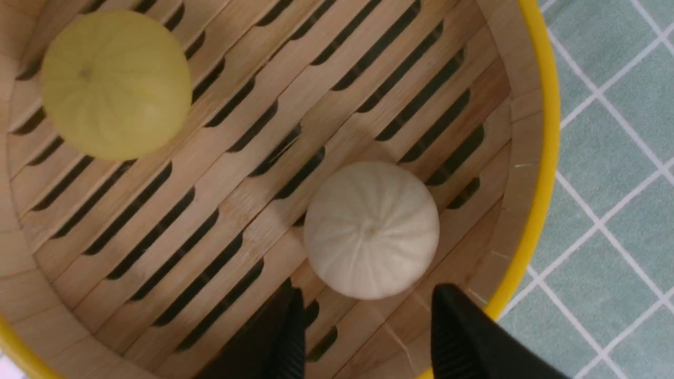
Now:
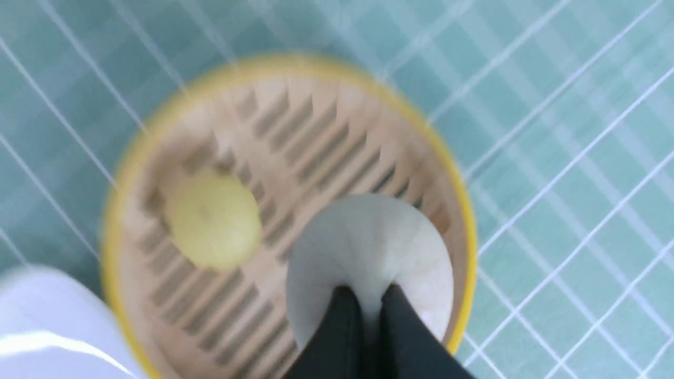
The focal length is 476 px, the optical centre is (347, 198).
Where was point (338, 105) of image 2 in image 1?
out of view
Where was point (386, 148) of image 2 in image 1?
out of view
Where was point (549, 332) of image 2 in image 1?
[647, 254]
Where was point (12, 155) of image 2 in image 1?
out of view
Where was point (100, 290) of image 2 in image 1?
out of view
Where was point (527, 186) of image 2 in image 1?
[636, 28]
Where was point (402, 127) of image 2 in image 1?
out of view
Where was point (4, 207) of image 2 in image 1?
out of view
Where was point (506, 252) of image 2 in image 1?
[592, 135]
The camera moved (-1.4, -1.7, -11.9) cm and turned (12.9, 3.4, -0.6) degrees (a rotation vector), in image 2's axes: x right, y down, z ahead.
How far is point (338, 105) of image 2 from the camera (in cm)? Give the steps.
In image 1: out of view, so can't triangulate
Depth ≈ 33.5 cm
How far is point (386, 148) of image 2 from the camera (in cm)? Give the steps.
In image 1: out of view, so can't triangulate
Depth ≈ 33.4 cm
